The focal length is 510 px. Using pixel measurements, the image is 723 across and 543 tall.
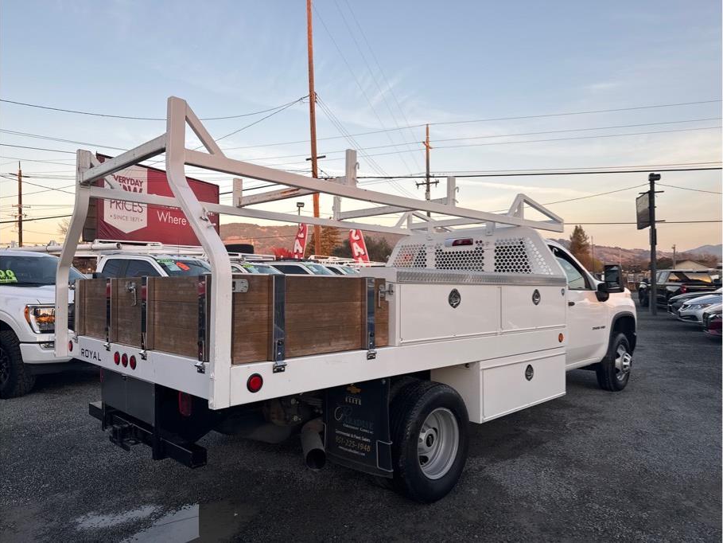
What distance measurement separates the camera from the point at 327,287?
2.81m

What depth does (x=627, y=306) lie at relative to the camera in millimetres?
6940

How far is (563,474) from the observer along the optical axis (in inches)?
159

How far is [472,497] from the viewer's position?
360 cm

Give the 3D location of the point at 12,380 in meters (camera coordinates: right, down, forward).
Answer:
(-4.22, 1.32, 6.20)

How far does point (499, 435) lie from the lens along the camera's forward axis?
4970 millimetres

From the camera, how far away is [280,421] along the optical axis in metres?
3.27

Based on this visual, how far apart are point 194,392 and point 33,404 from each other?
15.4ft

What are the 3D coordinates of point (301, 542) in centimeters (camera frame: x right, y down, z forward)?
(-35, 158, 299)

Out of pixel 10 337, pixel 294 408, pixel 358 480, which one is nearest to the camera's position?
pixel 294 408

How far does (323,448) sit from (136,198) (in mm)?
2117

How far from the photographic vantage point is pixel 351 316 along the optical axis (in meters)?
2.96

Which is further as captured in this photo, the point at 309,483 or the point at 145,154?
the point at 309,483

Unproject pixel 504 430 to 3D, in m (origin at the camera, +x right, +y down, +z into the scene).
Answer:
(1.44, 1.59, 5.15)

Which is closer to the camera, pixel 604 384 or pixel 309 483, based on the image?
pixel 309 483

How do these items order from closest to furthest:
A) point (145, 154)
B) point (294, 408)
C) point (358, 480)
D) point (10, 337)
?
point (145, 154) < point (294, 408) < point (358, 480) < point (10, 337)

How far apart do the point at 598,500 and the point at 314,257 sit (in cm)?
1603

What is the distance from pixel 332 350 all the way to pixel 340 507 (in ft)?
4.22

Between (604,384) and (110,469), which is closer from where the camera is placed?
(110,469)

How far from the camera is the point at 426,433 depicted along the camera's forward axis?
141 inches

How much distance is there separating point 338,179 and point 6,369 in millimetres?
5158

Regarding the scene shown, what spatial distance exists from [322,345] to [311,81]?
829 inches

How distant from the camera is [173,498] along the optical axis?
358 centimetres
